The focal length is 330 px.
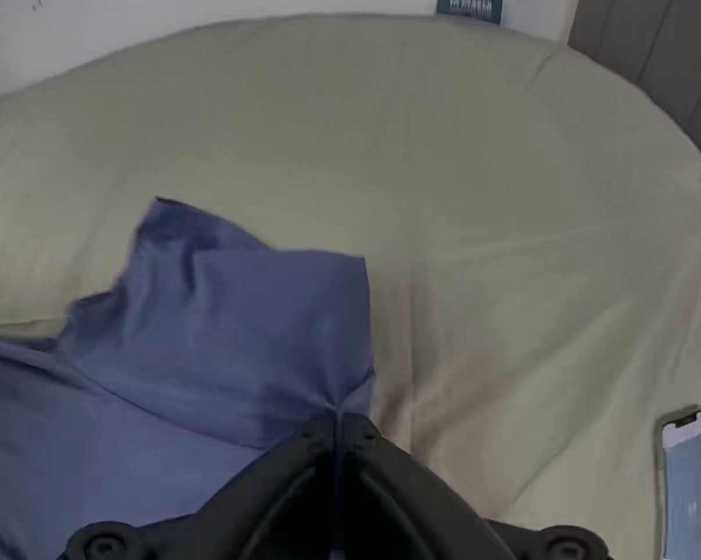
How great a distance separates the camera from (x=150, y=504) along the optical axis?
14.4 centimetres

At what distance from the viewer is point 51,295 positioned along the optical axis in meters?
0.192

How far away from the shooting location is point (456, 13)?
25.32 inches

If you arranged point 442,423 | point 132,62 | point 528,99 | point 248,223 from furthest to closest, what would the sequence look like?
point 132,62, point 528,99, point 248,223, point 442,423

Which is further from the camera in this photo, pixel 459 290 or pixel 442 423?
pixel 459 290

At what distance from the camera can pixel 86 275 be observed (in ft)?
0.662

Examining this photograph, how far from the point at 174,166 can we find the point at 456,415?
0.302 meters

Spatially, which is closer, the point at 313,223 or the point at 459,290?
the point at 459,290

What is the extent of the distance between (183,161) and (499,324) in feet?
0.972

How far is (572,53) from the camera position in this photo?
503 millimetres

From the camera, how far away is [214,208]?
0.230 m

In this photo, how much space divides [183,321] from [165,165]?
17.1 cm

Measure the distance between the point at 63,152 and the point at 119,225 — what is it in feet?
0.782

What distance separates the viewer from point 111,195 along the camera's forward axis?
250 mm

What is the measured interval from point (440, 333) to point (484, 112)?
0.269 meters

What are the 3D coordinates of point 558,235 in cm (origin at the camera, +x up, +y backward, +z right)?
(3.4, -22.1, 16.1)

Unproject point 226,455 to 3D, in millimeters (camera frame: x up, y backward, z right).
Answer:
(-99, -161, -69)

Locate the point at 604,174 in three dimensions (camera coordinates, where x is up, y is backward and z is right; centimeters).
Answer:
(10.5, -26.0, 25.9)

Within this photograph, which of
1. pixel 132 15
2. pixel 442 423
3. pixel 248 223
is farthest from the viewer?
pixel 132 15

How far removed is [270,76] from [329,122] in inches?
6.25

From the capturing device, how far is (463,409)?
161 millimetres

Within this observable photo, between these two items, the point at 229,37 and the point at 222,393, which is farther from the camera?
the point at 229,37

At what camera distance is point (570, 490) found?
133 mm
